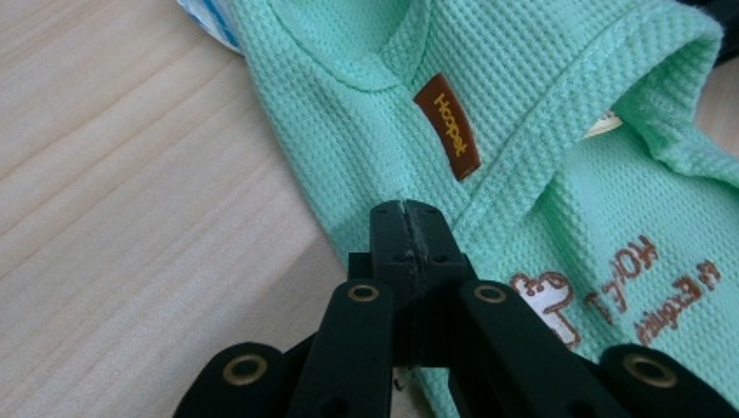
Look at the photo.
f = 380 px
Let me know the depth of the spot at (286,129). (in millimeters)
~100mm
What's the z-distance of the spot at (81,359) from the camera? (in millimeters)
~98mm
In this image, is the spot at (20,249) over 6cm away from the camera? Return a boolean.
True
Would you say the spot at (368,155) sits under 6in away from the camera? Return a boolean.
True
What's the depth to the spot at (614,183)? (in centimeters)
~13.1cm
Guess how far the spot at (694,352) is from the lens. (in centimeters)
~11.5cm
